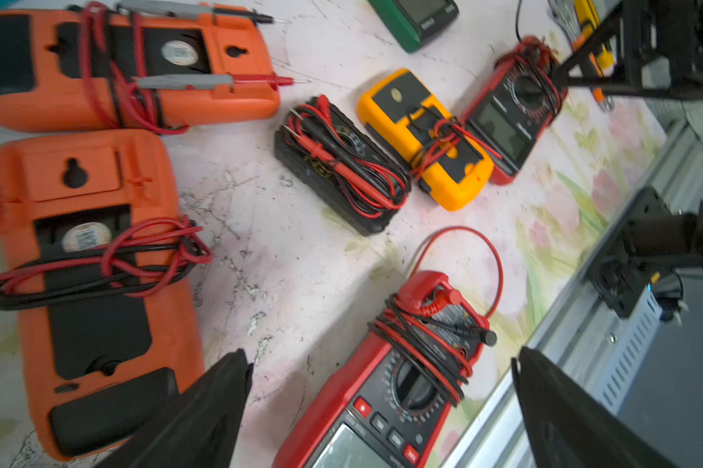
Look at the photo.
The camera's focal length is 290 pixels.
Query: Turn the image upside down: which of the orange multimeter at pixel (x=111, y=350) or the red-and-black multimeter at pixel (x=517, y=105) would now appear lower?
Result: The red-and-black multimeter
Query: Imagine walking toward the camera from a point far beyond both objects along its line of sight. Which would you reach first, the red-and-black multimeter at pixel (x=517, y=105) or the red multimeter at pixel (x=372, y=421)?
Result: The red-and-black multimeter
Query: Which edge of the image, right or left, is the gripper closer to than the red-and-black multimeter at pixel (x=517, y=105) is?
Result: Left
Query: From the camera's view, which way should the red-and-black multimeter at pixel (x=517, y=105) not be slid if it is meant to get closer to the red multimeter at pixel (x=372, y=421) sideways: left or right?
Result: Right
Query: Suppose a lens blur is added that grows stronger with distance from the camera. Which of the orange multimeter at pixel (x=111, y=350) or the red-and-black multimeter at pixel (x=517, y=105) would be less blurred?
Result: The orange multimeter
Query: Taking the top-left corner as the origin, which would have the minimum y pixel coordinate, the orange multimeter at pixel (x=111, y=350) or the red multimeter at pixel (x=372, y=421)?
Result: The orange multimeter
